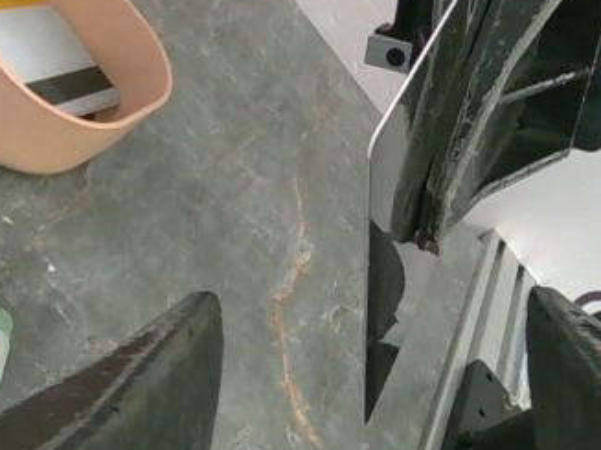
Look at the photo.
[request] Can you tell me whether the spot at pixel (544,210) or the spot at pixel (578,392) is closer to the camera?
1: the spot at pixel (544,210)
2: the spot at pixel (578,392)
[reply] 2
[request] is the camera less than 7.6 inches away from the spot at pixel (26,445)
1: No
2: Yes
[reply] 2
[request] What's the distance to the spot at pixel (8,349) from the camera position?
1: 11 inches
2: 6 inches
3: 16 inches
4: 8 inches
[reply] 1
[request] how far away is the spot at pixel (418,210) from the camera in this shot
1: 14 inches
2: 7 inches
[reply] 2
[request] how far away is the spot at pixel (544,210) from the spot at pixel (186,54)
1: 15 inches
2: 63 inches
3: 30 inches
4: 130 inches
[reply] 1
